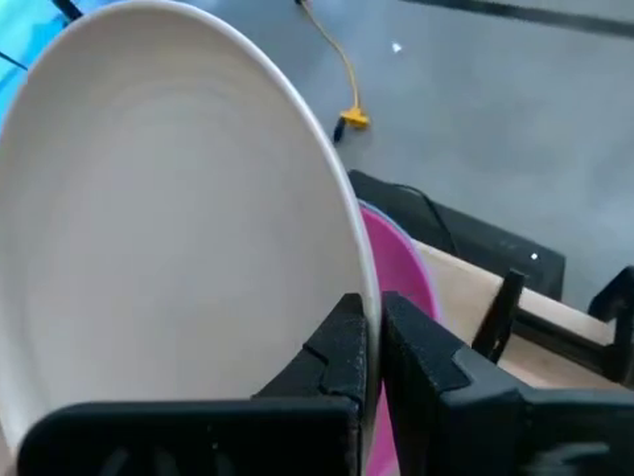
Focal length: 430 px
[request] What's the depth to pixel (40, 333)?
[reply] It's roughly 19.0 cm from the lens.
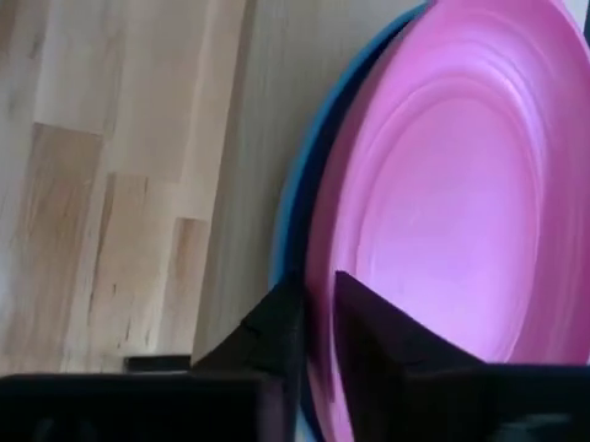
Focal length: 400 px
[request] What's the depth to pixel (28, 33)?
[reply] It's roughly 21.9 cm from the lens.
